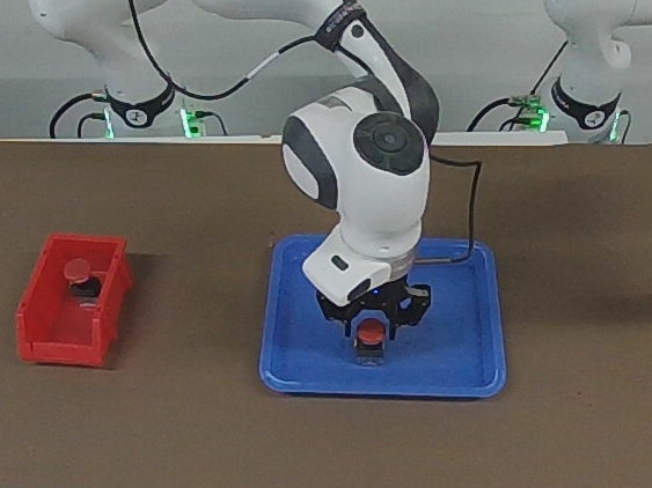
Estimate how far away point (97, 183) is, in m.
1.177
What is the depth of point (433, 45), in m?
1.829
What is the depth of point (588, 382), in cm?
98.7
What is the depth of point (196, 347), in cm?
100.3
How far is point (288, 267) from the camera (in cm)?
107.1
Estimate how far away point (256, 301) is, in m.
1.048
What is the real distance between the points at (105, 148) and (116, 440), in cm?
54.4
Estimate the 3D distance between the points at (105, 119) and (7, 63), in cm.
68.2
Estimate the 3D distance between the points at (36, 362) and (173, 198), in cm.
34.3
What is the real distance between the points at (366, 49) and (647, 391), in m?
0.592
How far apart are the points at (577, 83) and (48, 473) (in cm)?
105.5
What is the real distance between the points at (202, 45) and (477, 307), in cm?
114.2
